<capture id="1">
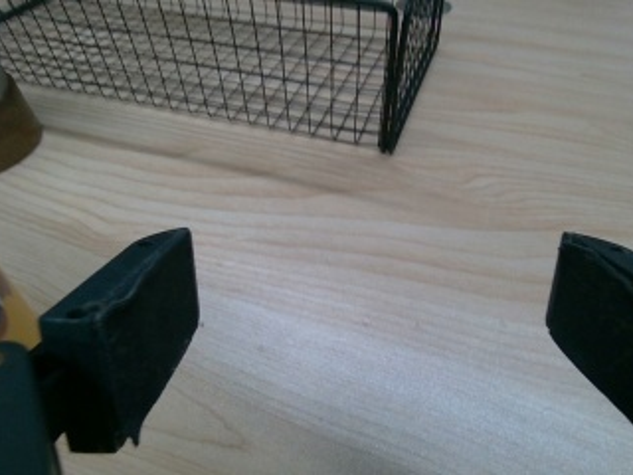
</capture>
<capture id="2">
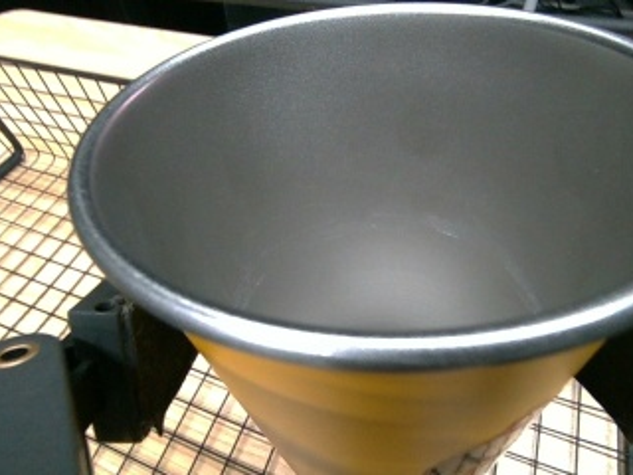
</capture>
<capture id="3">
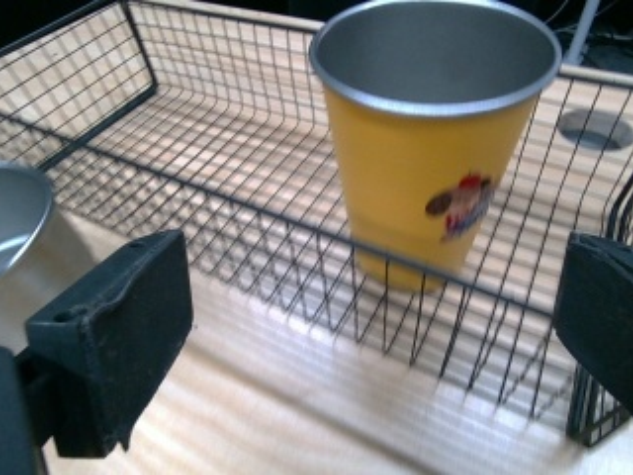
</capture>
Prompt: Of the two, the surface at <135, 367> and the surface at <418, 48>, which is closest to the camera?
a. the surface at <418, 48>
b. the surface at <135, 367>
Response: b.

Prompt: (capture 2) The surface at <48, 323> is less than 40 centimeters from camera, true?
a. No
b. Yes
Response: b.

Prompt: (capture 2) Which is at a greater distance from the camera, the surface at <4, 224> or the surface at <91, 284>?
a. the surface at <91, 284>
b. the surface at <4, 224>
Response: b.

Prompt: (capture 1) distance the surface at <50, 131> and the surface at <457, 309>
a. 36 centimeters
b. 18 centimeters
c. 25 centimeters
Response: c.

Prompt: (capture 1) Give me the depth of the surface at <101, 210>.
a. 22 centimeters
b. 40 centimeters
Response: a.

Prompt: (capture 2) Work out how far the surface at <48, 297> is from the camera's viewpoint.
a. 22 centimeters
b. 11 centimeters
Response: a.

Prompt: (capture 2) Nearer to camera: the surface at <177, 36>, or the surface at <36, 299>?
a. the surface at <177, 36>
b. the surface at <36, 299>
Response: b.

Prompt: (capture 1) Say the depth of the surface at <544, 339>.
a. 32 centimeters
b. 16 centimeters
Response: b.

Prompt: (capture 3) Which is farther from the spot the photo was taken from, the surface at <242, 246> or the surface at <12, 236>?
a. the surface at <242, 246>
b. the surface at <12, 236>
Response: a.

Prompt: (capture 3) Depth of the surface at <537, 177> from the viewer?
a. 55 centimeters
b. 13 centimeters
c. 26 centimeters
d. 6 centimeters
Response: c.

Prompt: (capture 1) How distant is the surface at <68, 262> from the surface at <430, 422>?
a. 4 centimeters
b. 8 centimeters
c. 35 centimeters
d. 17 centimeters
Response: d.

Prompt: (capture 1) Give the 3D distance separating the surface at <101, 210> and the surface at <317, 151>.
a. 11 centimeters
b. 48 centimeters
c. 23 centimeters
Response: a.

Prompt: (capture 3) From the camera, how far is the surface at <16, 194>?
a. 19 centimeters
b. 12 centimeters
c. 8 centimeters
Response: a.

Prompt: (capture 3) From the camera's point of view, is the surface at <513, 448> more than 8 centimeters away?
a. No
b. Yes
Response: b.

